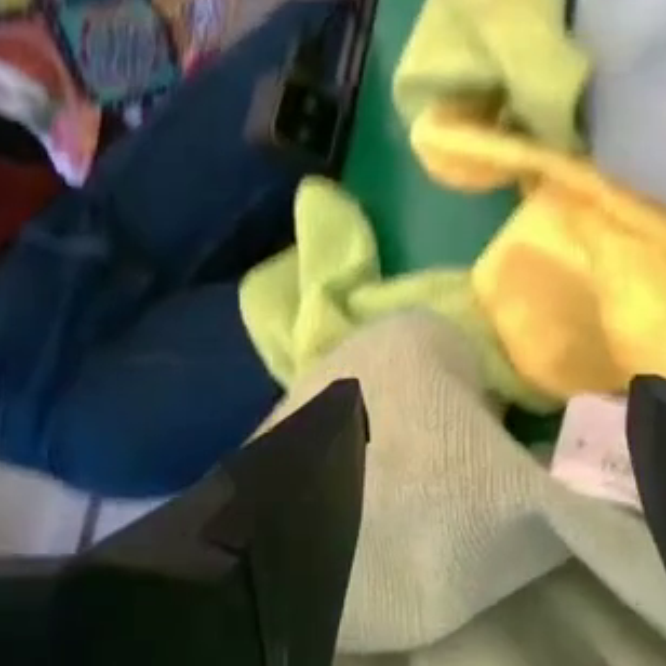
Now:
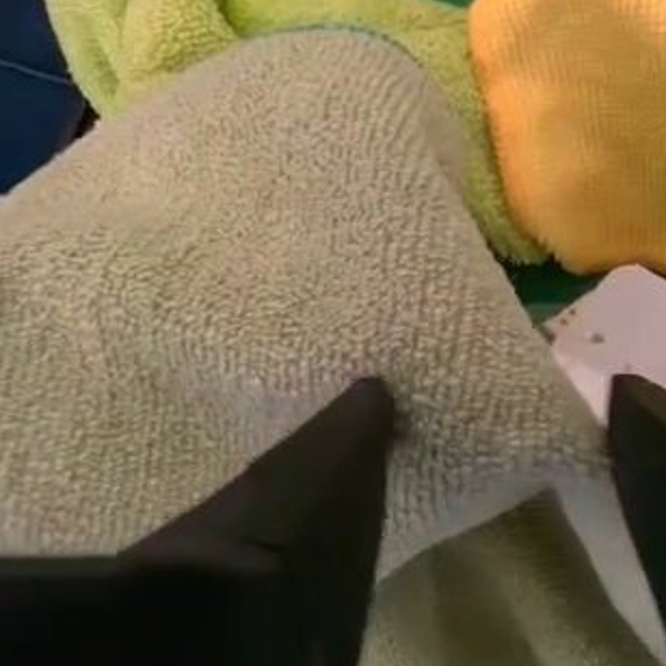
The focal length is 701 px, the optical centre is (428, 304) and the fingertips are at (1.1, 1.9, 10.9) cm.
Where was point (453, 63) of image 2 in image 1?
[467, 309]
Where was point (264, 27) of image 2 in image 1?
[368, 314]
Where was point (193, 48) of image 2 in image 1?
[331, 339]
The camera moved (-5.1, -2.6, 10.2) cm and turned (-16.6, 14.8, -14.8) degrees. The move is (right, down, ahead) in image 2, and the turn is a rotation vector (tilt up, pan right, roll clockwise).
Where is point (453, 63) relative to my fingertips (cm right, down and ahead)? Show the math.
In image 1: (467, 309)
Lens distortion: small
With the camera's turn undone = (467, 309) rotated by (16.6, -14.8, 14.8) degrees = (307, 86)
Shift in x = 307 − 453 = -146 px
Pixels from centre = 307 − 428 = -121 px
Depth = (focal length × move right − pixels from centre × move ahead) / shift = (701 × (-5.1) − (-121) × 10.2) / (-146) = (-3575.1 − (-1234.2)) / (-146) = -2340.9 / (-146) = 16.0 cm
Right of the camera = (x − centre x) × depth / focal length = (453 − 428) × 16.0 / 701 = 0.6 cm
Down from the camera = (y − centre y) × depth / focal length = (63 − 304) × 16.0 / 701 = -5.5 cm
Offset = (right, down, depth) − fingertips = (0.6, -5.5, 16.0) − (1.1, 1.9, 10.9) = (-0.5, -7.4, 5.1) cm
Between the fingers? no
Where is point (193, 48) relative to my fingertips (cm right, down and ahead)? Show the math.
In image 1: (331, 339)
Lens distortion: too large to triangulate
Depth by eye ≈ 18.9 cm
Right of the camera = (x − centre x) × depth / focal length = (193 − 428) × 18.9 / 701 = -6.3 cm
Down from the camera = (y − centre y) × depth / focal length = (48 − 304) × 18.9 / 701 = -6.9 cm
Offset = (right, down, depth) − fingertips = (-6.3, -6.9, 18.9) − (1.1, 1.9, 10.9) = (-7.4, -8.8, 8.0) cm
Between the fingers? no
